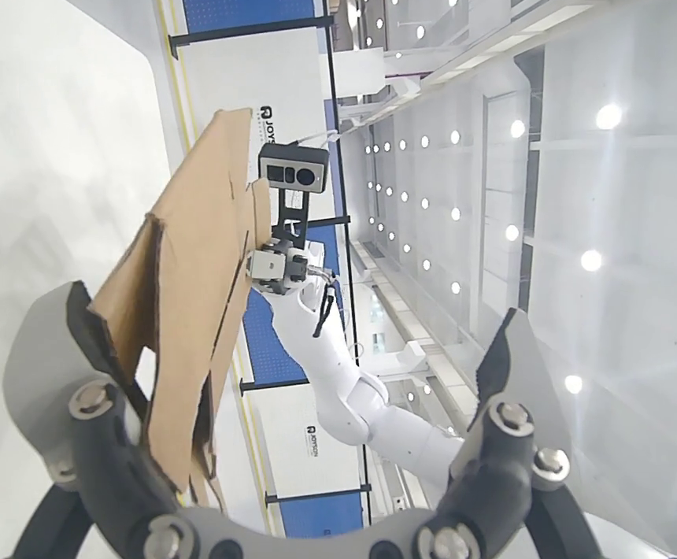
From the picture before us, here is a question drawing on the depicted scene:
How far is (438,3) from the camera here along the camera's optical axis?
17.394ft

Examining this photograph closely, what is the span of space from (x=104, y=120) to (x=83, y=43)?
3.02 inches

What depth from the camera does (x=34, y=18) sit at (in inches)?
11.54

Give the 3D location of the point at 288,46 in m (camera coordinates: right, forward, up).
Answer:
(-0.362, 2.731, 1.694)

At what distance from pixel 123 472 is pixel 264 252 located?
24.0cm

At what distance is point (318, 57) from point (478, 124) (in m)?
3.296

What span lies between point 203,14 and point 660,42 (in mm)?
3622

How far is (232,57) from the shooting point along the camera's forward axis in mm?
2715

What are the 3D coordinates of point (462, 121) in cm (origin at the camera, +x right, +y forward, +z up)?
(179.7, 562.9, 229.0)

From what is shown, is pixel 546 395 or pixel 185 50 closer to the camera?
pixel 546 395

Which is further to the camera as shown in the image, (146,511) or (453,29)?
(453,29)

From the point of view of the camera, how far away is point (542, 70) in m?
4.312

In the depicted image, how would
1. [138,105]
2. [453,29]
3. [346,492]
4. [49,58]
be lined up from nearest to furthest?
1. [49,58]
2. [138,105]
3. [346,492]
4. [453,29]

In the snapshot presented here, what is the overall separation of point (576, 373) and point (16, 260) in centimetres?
526.2

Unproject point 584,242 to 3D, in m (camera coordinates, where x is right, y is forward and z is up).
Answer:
(2.602, 4.105, 0.387)

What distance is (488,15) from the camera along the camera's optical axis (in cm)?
445.8

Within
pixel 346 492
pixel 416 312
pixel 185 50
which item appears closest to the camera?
pixel 185 50

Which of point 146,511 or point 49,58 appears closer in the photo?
point 146,511

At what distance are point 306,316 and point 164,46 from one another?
2.876m

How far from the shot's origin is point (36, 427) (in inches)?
2.73

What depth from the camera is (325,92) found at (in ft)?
9.344

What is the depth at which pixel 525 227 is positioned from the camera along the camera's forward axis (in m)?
4.923

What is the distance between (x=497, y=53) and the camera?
4663 mm
